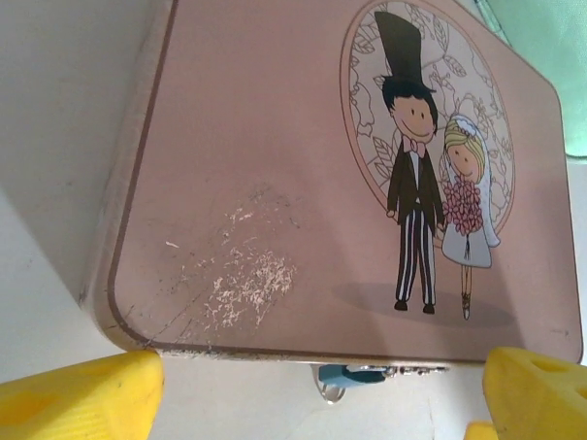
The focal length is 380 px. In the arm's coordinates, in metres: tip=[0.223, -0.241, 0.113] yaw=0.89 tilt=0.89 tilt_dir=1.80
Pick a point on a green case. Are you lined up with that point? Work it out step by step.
Green case: pixel (573, 70)
Going straight down, the gripper lands at: (275, 359)
Gap right in the image ≈ 0.338 m
Gap up in the image ≈ 0.233 m
Image right, in the arm's axes = (cos(yaw), sin(yaw)) = (cos(0.89), sin(0.89)) = (0.629, 0.777)
Image up, in the arm's axes = (-sin(yaw), cos(yaw)) = (-0.777, 0.629)
Move = gap right × image right + gap up × image up = 0.338 × (0.629, 0.777) + 0.233 × (-0.777, 0.629) = (0.032, 0.409) m
Goal = tip + move = (0.223, -0.241) + (0.032, 0.409) = (0.255, 0.168) m
Distance to move = √(0.032² + 0.409²) = 0.410 m
Lined up (within 0.02 m)? 0.410 ≥ 0.02, so no
